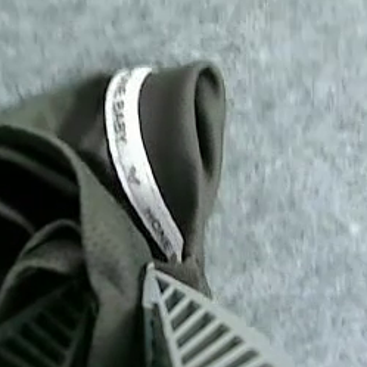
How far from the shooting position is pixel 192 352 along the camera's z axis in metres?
0.103

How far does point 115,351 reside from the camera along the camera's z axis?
0.122 m

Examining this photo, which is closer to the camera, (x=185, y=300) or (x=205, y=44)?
(x=185, y=300)

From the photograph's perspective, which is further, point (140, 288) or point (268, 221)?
point (268, 221)

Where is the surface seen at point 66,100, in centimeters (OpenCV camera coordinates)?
(-2.5, -1.8, 14.3)

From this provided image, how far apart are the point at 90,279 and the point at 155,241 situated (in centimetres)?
2.0

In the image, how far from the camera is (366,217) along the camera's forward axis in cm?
18.3

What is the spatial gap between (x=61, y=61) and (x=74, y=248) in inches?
2.50

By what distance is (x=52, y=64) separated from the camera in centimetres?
17.0

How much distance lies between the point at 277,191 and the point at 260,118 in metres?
0.020

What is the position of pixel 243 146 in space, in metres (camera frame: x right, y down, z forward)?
(0.016, -0.010, 0.178)

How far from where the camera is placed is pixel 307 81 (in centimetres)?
18.3

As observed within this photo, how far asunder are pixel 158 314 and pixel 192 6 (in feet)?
0.305

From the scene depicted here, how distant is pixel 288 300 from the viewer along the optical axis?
0.178 meters

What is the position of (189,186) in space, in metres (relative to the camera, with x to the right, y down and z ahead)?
(0.001, 0.001, 0.133)

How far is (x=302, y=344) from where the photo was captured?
177mm

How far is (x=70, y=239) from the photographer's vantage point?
0.128 m

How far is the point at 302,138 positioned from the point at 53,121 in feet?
0.236

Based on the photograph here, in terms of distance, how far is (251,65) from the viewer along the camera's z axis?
7.08 inches

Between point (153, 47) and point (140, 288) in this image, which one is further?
point (153, 47)
